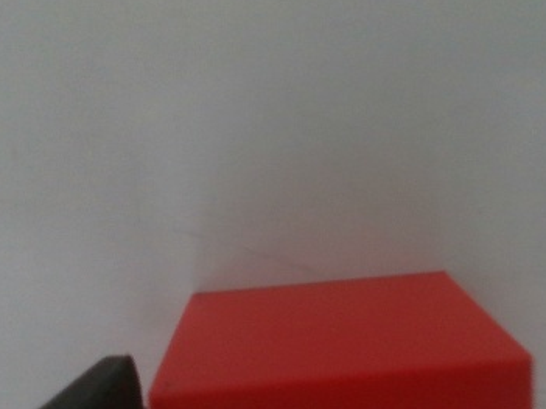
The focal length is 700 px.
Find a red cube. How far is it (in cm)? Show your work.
Position in the image: (341, 394)
Edge pixels: (153, 387), (532, 387)
Span in the image = 532 - 153 = 379 px
True span: about 5.6 cm
Distance from the camera = focal length * true span / span in the image = 700 * 5.6 / 379 = 10.3 cm
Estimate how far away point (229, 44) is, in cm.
13.7
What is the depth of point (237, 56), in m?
0.138
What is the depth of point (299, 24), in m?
0.140
